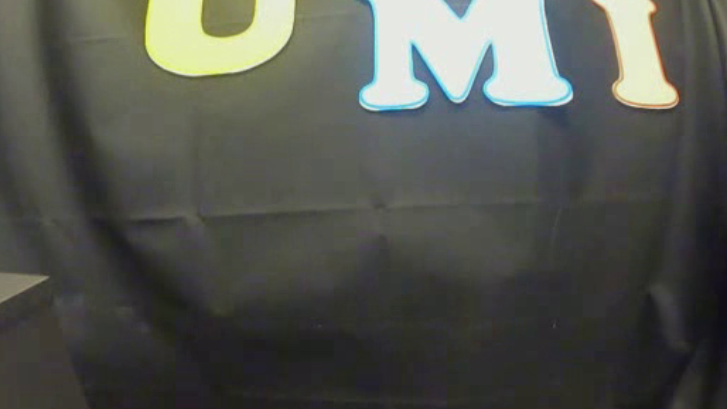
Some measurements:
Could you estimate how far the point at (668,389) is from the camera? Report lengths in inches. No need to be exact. Depth: 31 in.
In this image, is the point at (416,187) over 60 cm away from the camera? yes
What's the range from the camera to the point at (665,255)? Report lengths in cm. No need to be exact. The point at (665,255) sits about 78 cm away.
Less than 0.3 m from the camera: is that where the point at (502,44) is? no
